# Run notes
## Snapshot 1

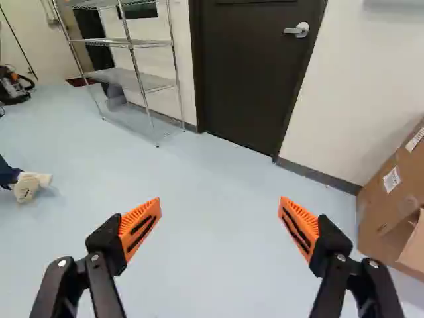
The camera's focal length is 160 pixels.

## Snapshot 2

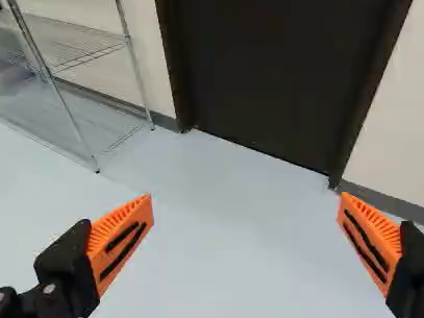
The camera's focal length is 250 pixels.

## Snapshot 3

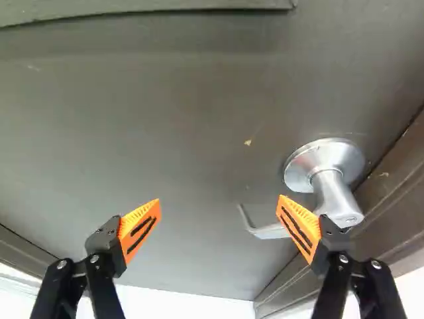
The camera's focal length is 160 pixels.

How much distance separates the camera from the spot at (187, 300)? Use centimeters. It's 80.6cm away.
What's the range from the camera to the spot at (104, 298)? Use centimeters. Approximately 8.2cm.
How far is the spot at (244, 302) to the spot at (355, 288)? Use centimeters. About 92.6cm apart.
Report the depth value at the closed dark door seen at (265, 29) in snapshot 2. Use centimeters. Roughly 92.4cm.
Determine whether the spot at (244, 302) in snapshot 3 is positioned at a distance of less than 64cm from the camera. no
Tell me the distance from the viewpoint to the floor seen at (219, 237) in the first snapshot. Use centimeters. The floor seen at (219, 237) in the first snapshot sits about 90.9cm away.
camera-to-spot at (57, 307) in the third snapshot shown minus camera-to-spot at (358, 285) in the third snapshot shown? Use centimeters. -2.4cm, approximately.
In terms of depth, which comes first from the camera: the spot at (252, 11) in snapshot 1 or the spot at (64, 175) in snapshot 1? The spot at (252, 11) in snapshot 1.
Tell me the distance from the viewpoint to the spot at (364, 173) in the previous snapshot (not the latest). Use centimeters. Roughly 98.2cm.
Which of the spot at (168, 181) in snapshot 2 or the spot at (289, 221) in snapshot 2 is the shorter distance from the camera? The spot at (289, 221) in snapshot 2 is closest.
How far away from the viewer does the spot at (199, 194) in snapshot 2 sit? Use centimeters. It's roughly 114.2cm from the lens.
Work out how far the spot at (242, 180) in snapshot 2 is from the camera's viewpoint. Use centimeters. I'd estimate 118.7cm.
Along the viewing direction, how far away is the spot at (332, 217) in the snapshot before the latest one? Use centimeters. Looks like 101.3cm.
